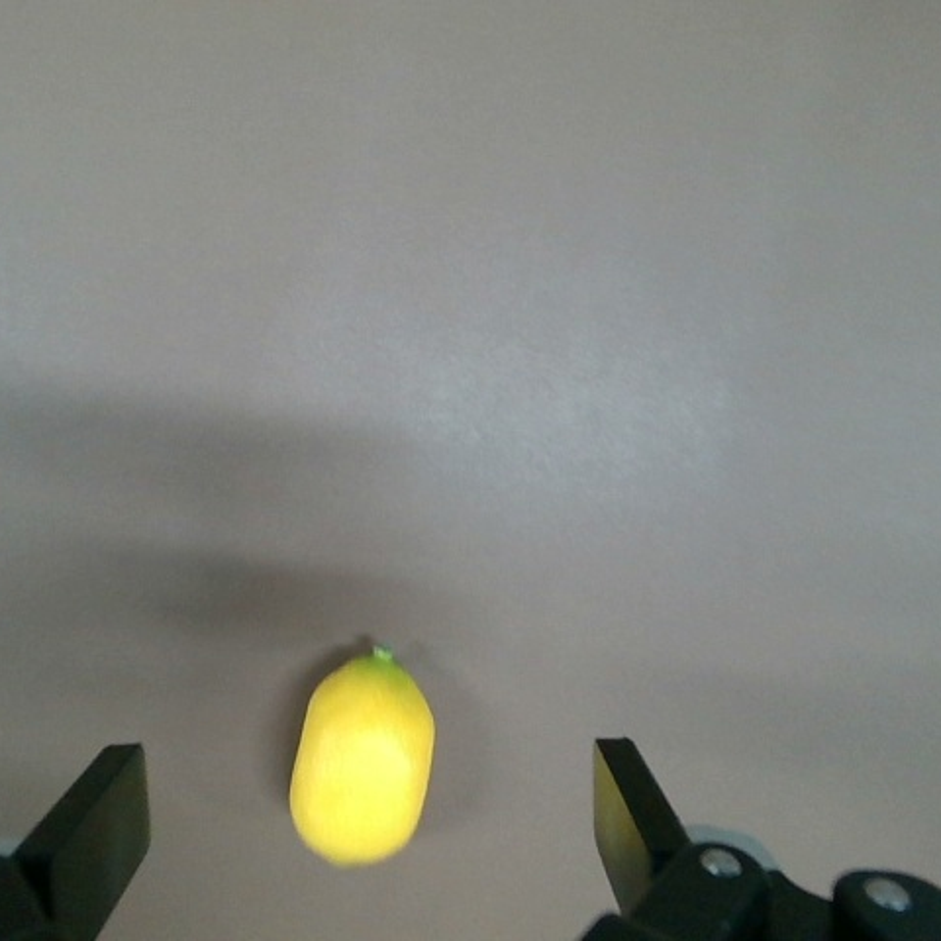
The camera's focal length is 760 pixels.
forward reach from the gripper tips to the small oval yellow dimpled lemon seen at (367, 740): 131 millimeters
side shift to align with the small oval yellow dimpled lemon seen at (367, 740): left by 10 millimeters
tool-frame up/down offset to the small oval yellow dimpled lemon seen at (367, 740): down by 62 millimeters
